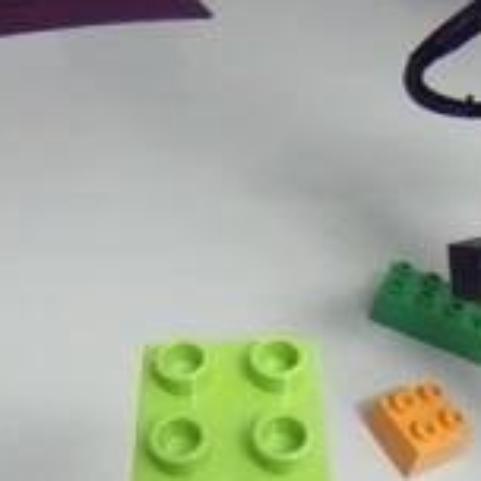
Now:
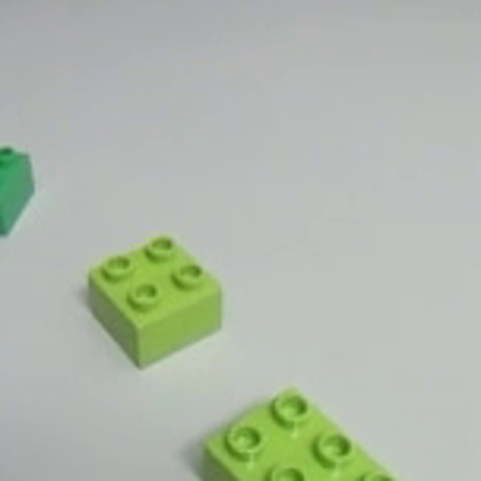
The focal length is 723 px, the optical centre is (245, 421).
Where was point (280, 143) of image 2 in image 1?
out of view
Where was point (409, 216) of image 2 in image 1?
out of view
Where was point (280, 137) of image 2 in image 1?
out of view
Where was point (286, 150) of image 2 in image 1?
out of view
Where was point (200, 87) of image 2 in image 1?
out of view
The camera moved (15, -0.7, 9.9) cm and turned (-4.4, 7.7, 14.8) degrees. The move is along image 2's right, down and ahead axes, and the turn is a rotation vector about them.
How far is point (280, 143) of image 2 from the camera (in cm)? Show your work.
Match in image 1: out of view, so can't triangulate
Estimated depth ~ 30.7 cm
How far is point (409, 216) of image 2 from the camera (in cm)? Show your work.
Match in image 1: out of view, so can't triangulate
Estimated depth ~ 27.8 cm
